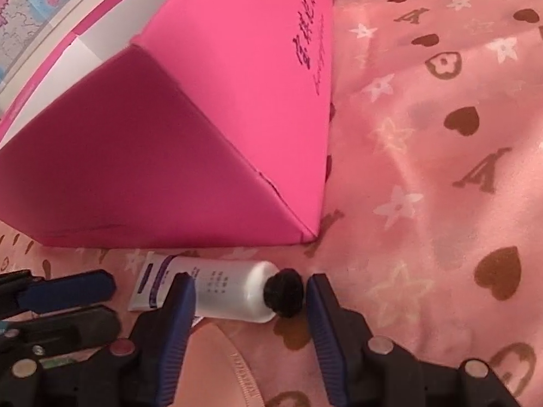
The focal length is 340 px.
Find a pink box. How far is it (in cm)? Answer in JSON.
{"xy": [219, 119], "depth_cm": 8.9}
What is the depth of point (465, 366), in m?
0.062
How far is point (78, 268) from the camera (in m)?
0.231
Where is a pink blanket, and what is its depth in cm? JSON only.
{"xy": [506, 195], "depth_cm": 9.8}
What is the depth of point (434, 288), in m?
0.100
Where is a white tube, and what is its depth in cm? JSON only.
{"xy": [232, 290], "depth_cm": 12.2}
